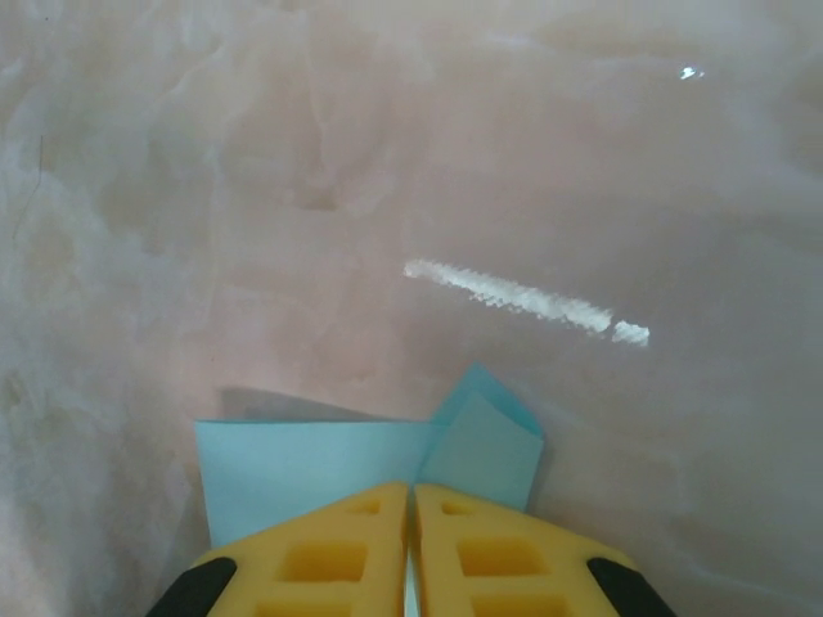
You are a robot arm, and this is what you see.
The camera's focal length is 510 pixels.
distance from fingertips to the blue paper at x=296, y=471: 3 centimeters
